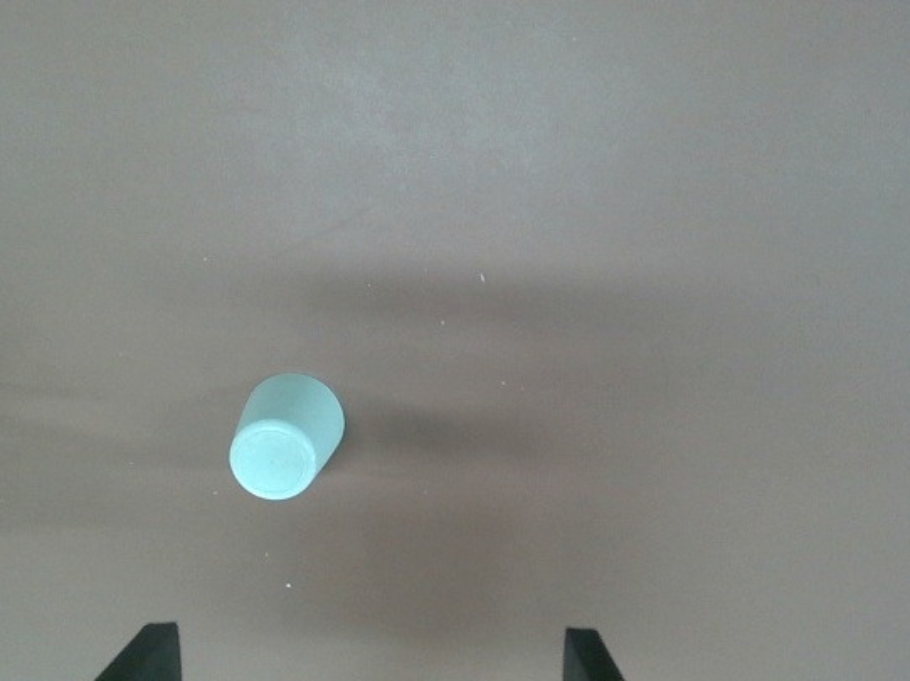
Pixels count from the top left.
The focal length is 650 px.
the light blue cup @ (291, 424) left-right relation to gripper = left
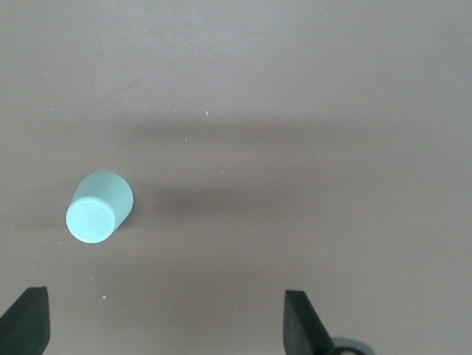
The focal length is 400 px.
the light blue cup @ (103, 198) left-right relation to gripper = left
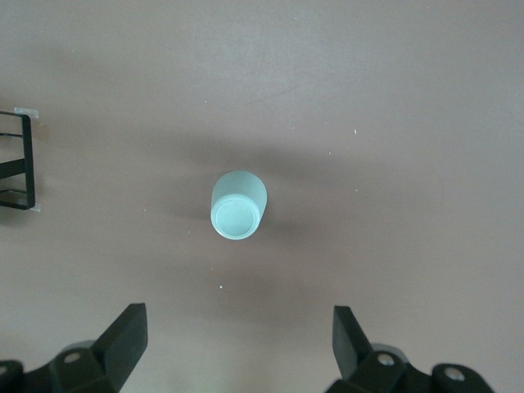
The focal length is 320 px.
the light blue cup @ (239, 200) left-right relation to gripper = left
